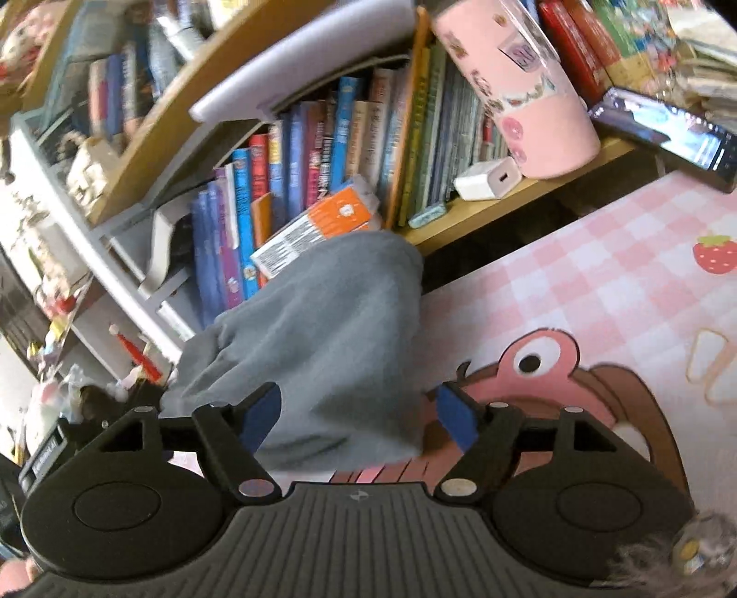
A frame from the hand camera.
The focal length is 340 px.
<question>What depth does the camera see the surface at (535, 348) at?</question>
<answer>About 173 millimeters.</answer>
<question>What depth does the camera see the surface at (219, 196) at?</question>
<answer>About 396 millimeters.</answer>
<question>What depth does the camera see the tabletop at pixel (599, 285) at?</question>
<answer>About 171 millimeters.</answer>
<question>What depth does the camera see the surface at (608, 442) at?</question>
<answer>About 63 millimeters.</answer>
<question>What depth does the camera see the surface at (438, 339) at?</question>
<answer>About 240 millimeters.</answer>
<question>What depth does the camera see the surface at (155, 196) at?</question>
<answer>About 465 millimeters.</answer>
